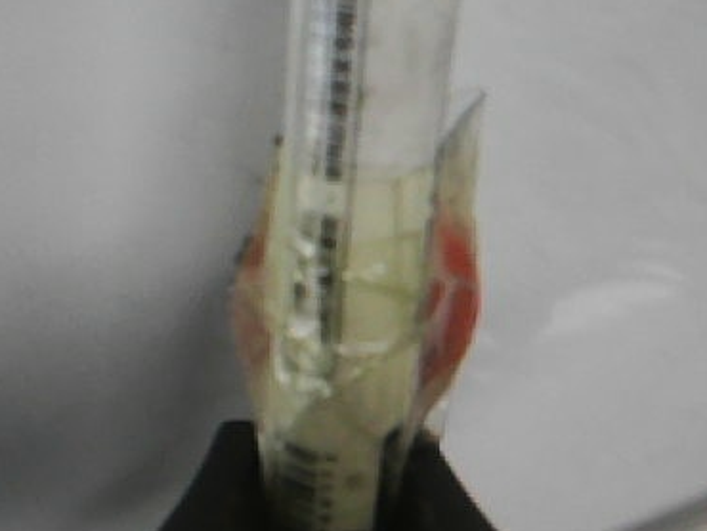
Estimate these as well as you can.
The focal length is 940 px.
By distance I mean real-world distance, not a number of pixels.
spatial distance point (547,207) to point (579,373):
3.7 cm
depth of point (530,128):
13.8 cm
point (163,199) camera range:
13.0 cm
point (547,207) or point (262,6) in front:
Point (262,6)
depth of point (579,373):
16.8 cm
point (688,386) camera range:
17.7 cm
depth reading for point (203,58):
12.0 cm
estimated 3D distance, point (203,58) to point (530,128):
4.9 cm
